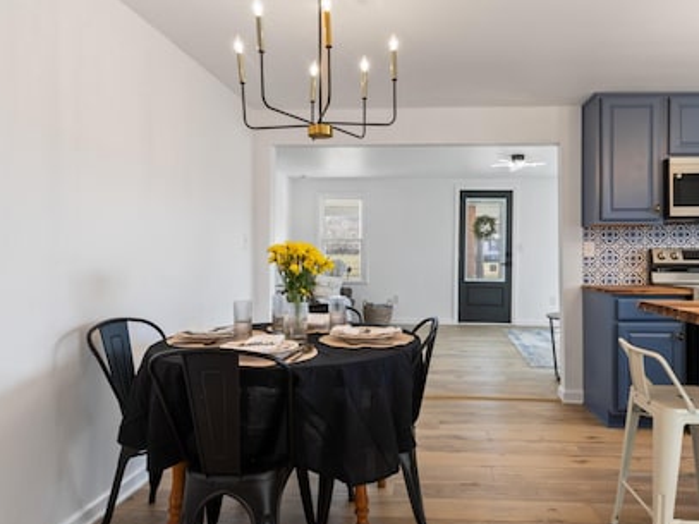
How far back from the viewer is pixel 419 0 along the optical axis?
2.34m

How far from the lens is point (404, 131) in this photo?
4113mm

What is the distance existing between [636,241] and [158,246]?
3.38 meters

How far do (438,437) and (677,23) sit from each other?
266cm

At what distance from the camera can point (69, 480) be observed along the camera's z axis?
7.27 ft

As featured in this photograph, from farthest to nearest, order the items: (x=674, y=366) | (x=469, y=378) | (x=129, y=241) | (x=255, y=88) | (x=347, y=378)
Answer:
(x=469, y=378) → (x=255, y=88) → (x=674, y=366) → (x=129, y=241) → (x=347, y=378)

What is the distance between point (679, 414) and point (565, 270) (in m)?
2.34

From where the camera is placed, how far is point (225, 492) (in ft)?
5.40

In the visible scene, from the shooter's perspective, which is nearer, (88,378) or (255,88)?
(88,378)

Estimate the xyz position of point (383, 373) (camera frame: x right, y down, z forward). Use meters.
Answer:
(0.12, 0.38, 1.77)

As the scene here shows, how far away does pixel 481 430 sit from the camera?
331cm

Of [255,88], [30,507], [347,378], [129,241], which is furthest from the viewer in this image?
[255,88]

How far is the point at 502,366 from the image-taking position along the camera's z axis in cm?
507

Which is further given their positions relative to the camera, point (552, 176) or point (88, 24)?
point (552, 176)

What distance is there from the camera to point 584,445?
9.87ft

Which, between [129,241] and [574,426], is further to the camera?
[574,426]

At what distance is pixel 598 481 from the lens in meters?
2.51

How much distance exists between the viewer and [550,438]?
313 cm

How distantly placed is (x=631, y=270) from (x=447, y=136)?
178 cm

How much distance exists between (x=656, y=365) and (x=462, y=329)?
13.8 feet

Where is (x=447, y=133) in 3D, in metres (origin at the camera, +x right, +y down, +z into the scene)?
(0.80, -1.03, 4.06)

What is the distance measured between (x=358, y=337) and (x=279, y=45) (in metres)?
1.78

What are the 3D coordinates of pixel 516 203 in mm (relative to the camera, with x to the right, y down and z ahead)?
(2530, -883, 7548)
